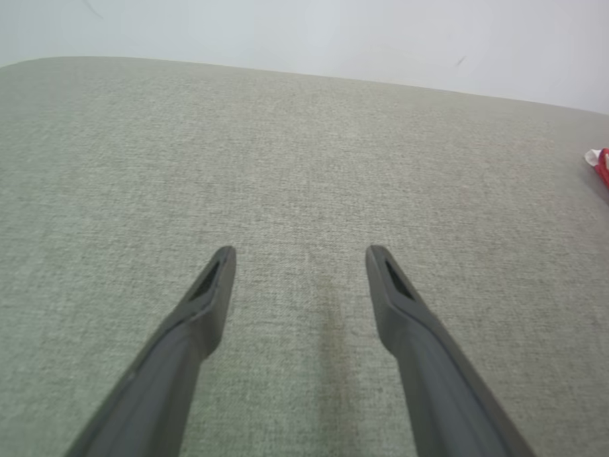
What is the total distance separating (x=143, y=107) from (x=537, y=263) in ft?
0.890

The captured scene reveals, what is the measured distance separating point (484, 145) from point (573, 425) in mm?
191

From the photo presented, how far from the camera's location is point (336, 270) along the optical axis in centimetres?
15.4

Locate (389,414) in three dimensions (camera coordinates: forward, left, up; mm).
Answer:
(120, -31, -68)

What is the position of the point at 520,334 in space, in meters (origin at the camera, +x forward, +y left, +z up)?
(0.145, -0.095, -0.047)

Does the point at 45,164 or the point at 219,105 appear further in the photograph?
the point at 219,105

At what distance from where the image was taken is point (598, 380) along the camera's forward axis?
136mm

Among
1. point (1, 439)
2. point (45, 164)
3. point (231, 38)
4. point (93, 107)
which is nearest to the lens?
point (1, 439)

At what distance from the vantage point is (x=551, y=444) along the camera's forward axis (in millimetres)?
120

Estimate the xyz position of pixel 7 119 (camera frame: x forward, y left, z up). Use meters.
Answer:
(0.215, 0.209, 0.076)

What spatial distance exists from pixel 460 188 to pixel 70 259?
215mm

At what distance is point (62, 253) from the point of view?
0.144 m

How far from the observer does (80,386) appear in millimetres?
112

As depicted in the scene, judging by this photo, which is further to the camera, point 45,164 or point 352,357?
point 45,164

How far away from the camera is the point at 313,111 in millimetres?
260

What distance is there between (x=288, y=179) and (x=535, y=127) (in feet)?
0.818

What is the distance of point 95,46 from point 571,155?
0.582 m

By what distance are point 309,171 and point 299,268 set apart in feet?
0.232

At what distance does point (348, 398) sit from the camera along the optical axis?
0.121 metres

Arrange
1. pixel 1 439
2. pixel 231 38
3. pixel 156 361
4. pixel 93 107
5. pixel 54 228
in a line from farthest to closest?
pixel 231 38, pixel 93 107, pixel 54 228, pixel 1 439, pixel 156 361

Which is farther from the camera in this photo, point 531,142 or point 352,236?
point 531,142

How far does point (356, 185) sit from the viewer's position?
196 mm

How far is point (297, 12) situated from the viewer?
1.421 ft
